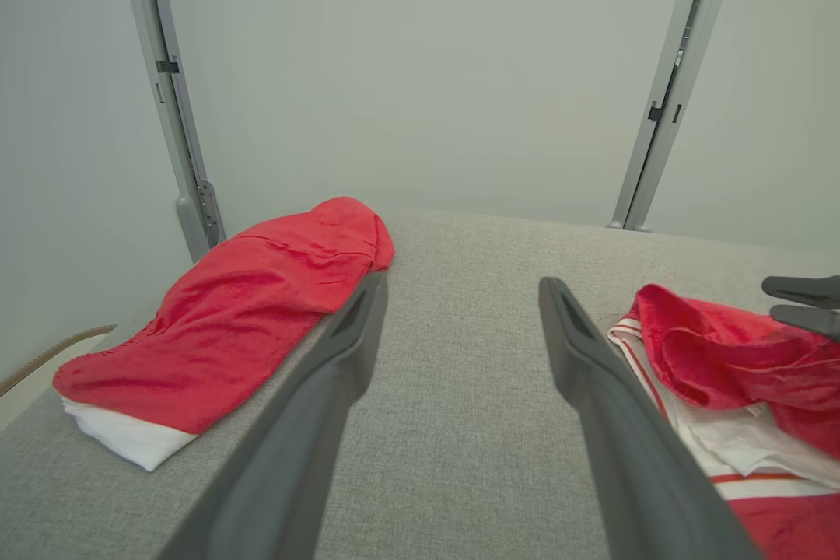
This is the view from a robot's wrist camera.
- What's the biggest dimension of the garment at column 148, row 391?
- Around 10.2 inches
